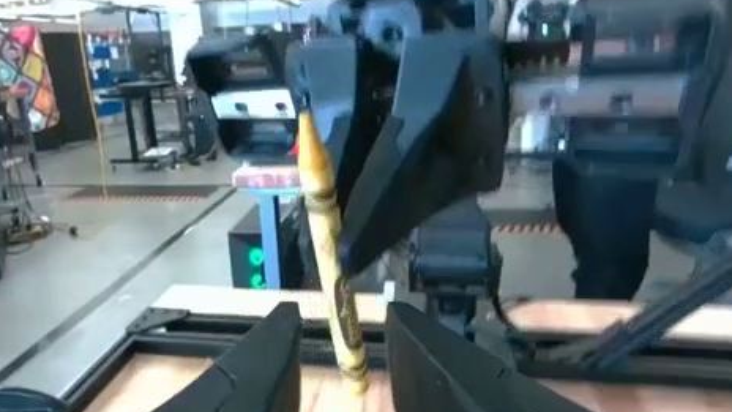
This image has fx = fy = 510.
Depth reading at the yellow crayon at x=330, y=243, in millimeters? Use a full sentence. Relative to the camera, the yellow crayon at x=330, y=243 sits at a depth of 136 millimetres.
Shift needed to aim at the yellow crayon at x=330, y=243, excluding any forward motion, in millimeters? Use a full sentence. Lining up the fingers on the yellow crayon at x=330, y=243 means moving them 3 millimetres left and 8 millimetres up.
